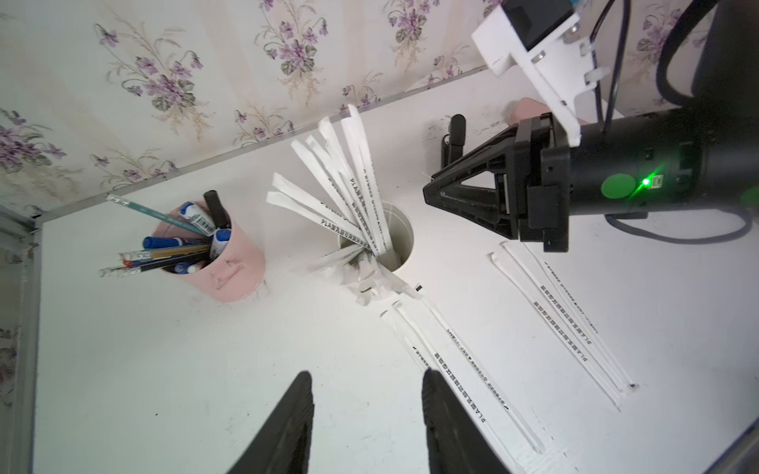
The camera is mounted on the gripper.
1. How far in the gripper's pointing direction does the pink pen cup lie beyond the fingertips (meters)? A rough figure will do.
0.21 m
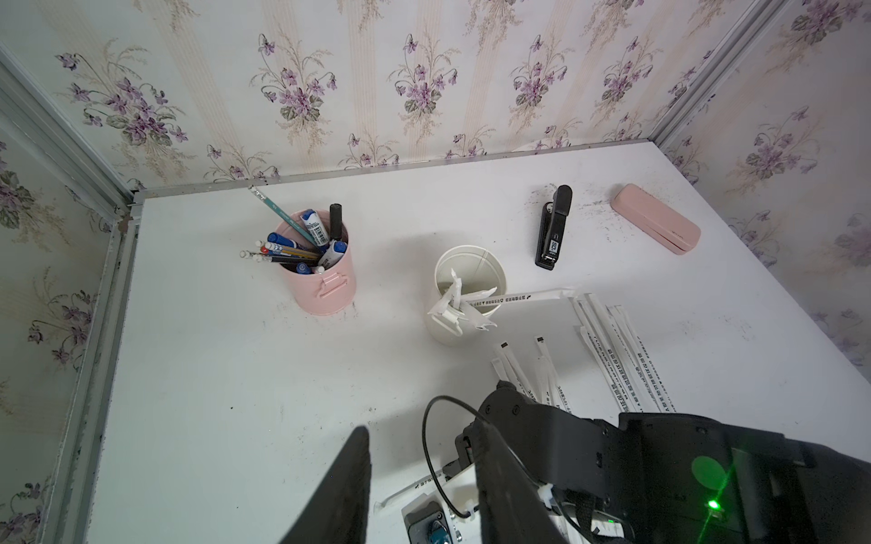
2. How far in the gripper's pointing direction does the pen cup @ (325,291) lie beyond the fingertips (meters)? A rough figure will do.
0.27 m
